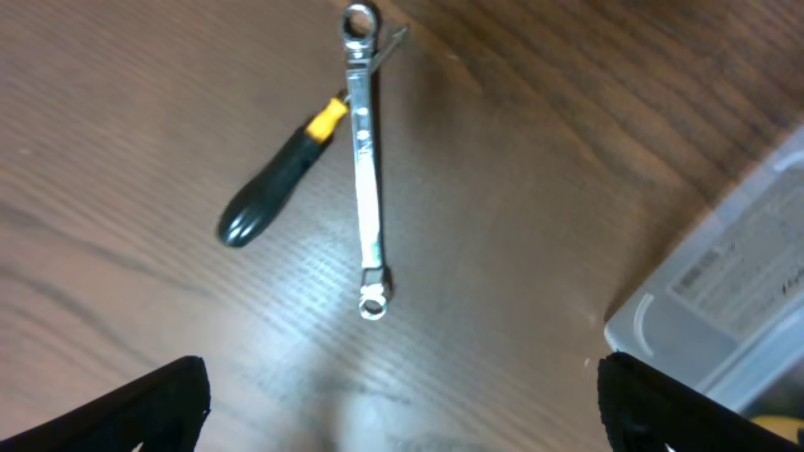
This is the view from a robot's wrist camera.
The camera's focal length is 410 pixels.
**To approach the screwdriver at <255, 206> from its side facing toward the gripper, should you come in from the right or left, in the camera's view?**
Right

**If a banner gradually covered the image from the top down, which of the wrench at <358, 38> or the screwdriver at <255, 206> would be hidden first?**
The wrench

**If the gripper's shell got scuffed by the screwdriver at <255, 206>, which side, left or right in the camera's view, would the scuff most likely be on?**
Left

